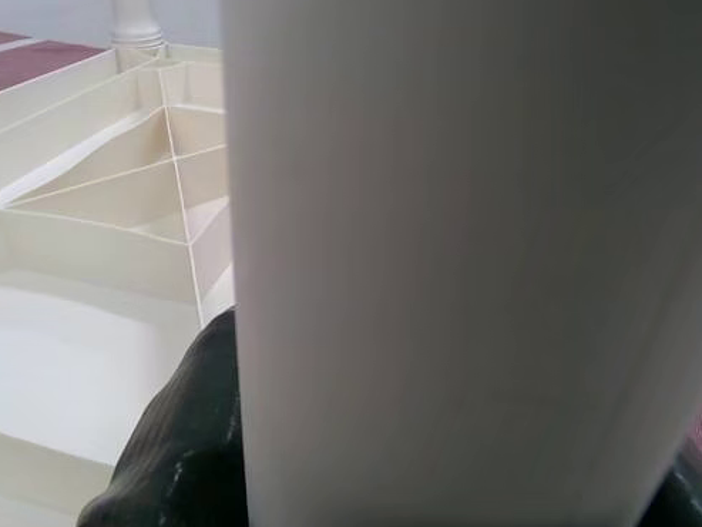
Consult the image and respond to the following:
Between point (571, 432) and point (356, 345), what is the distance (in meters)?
0.024

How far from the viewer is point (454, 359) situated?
59 mm

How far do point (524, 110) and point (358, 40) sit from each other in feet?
0.050

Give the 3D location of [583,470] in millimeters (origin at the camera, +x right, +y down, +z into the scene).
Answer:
(25, 23, 64)

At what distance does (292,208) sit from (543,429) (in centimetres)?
3.5

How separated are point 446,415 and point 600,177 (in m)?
0.028

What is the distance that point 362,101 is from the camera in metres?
0.051

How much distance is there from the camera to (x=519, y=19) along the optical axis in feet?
0.150

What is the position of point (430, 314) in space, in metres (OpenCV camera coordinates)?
(0.008, 0.005, 0.057)

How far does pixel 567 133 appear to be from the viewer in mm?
49

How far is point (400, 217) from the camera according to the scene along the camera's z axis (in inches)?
2.13

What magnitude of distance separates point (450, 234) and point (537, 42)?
0.057 feet

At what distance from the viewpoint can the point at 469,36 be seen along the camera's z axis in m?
0.047

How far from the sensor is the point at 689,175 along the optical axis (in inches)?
1.96

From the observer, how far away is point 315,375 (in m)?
0.064

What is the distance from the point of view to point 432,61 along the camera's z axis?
4.9cm

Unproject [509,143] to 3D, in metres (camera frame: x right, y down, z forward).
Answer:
(0.013, -0.010, 0.050)

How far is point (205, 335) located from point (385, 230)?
45 millimetres
